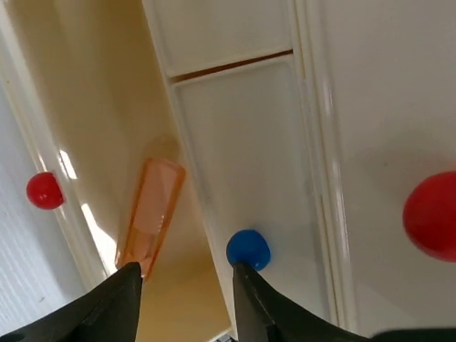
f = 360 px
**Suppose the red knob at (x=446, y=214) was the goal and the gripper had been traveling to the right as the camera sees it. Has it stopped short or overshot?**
stopped short

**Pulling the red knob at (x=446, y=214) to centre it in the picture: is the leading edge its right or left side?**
left

